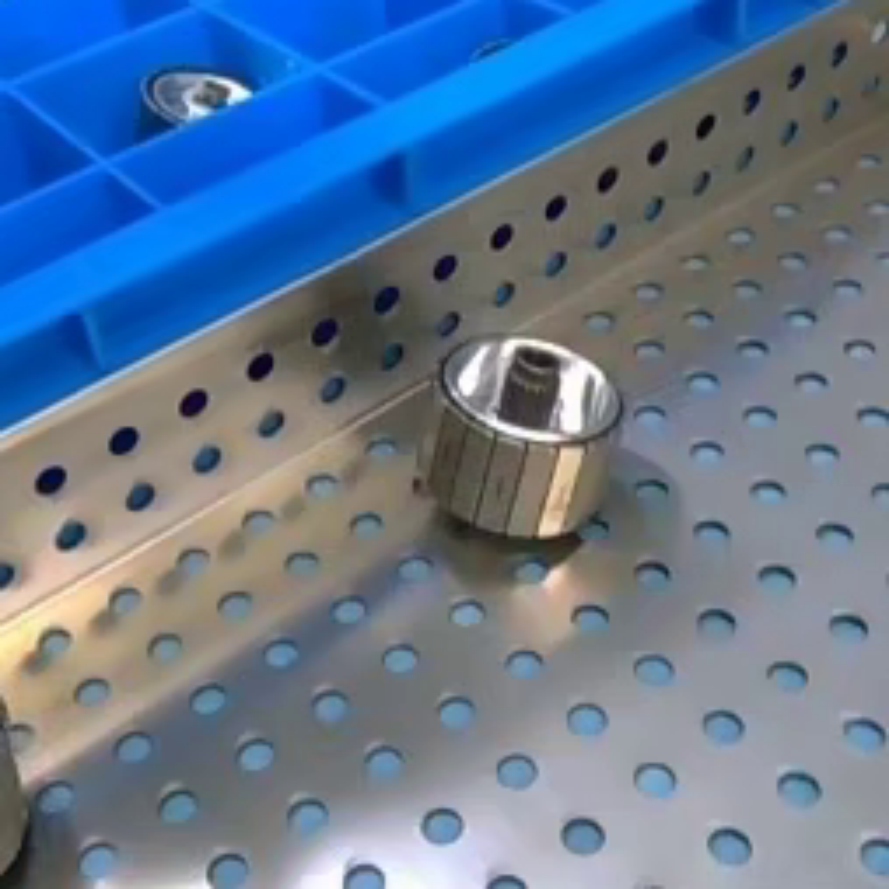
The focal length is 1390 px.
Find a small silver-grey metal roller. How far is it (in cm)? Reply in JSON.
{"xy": [523, 407], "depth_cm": 25.3}
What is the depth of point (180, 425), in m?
0.255
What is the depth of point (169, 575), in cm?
25.7
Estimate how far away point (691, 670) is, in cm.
22.6
